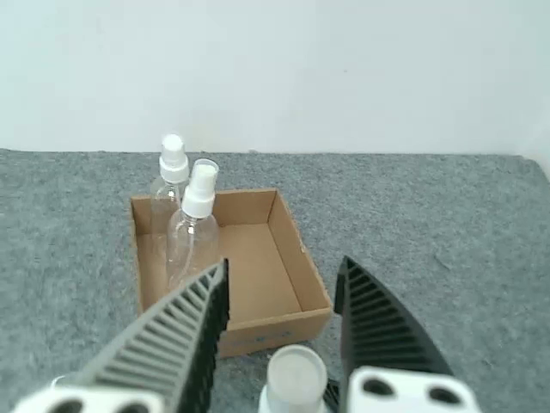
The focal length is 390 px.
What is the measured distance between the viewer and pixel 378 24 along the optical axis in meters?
0.465

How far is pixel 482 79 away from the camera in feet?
1.837

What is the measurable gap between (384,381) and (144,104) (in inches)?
18.38

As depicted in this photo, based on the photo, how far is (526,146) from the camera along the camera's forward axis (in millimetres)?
672

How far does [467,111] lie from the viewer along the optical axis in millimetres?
599

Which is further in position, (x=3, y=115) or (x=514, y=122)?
(x=514, y=122)

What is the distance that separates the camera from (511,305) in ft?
1.430

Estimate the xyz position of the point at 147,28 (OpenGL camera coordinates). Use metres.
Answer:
(-0.134, 0.194, -0.407)

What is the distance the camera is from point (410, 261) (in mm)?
447

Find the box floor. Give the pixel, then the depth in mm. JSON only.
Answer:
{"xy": [259, 268], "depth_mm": 399}

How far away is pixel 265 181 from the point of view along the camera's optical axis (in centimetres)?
49.0

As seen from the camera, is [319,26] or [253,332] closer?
[253,332]

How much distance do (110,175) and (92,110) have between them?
88 mm

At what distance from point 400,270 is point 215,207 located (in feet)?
0.715

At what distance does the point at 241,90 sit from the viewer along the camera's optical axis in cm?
49.0

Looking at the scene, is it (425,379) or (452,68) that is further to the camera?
(452,68)

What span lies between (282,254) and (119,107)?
265 millimetres

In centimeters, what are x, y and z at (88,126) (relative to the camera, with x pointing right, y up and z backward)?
(-22.7, 10.7, -47.2)
